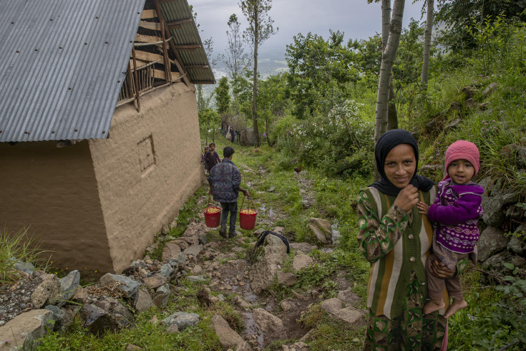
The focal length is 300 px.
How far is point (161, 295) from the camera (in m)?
4.11
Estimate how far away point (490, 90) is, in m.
5.43
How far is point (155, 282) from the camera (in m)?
4.40
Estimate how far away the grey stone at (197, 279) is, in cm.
487.1
